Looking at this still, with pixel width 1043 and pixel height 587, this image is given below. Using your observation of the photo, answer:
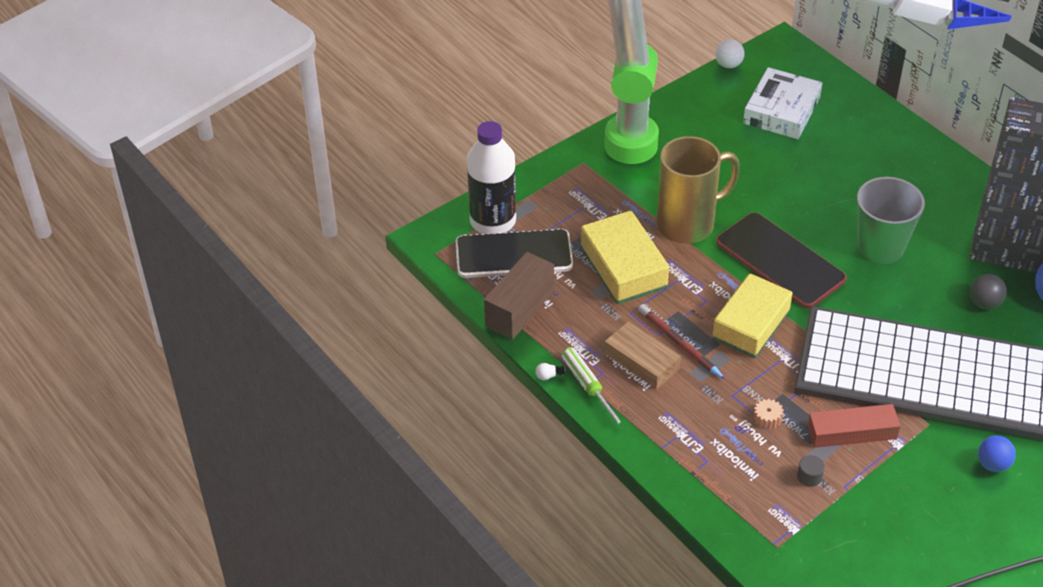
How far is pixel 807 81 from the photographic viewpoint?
2256 mm

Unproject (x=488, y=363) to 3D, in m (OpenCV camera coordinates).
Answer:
(-0.058, 0.122, 2.891)

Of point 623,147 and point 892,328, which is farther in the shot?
point 623,147

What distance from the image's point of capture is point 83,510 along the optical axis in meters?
2.69

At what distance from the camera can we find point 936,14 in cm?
192.3

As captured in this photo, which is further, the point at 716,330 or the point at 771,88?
the point at 771,88

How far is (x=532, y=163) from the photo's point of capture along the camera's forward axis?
7.199 ft

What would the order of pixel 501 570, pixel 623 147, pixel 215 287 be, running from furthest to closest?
pixel 623 147, pixel 215 287, pixel 501 570

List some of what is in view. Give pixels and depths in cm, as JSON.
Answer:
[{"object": "screwdriver", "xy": [585, 377], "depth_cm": 192.0}, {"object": "phone", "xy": [781, 259], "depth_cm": 205.9}]

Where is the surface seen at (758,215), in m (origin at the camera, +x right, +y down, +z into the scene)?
(0.301, -0.099, 2.111)

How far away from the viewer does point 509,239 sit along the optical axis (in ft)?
6.84

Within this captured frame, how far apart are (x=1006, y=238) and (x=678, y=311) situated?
0.41m

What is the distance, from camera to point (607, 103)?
3.35 meters

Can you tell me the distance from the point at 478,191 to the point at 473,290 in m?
0.12

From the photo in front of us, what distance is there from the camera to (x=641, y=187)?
7.090 ft

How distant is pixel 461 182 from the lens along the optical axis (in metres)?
3.20

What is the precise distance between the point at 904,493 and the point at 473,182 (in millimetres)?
637

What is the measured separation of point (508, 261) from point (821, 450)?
1.499 ft
